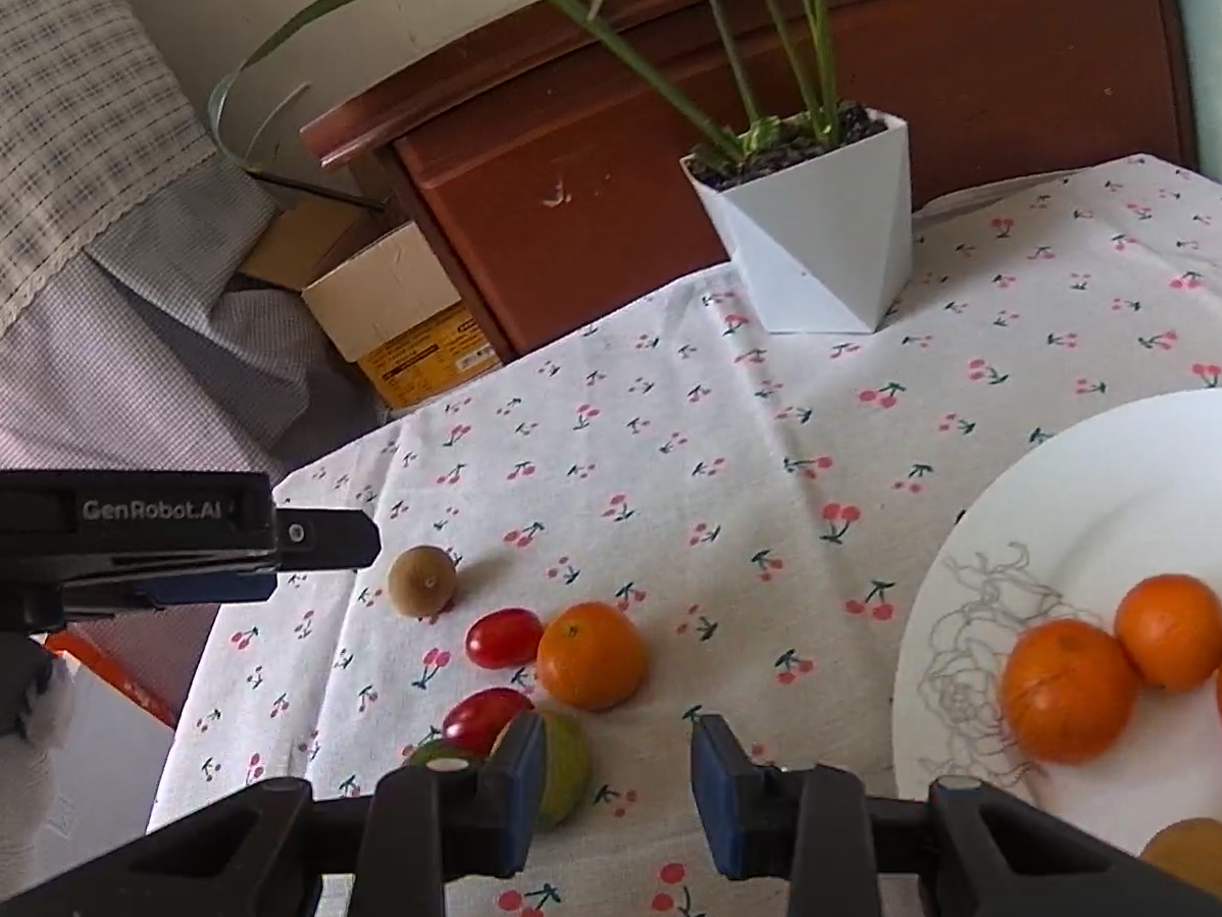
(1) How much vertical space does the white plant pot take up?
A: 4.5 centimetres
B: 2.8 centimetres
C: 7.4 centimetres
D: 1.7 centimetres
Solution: C
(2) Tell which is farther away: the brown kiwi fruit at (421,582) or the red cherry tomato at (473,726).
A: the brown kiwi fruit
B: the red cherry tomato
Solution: A
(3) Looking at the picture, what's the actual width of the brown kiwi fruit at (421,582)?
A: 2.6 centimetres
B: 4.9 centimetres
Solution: A
